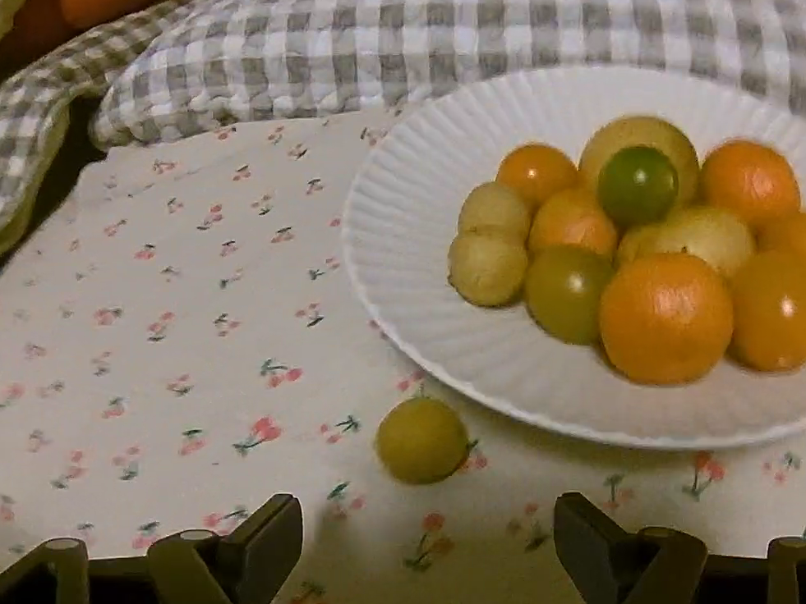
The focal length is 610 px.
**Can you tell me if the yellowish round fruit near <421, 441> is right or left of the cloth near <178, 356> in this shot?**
right

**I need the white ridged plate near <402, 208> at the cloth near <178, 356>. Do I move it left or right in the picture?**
left

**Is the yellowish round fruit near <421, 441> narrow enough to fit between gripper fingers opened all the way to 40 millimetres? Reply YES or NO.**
YES

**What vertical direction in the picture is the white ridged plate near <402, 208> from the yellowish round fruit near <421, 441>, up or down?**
up

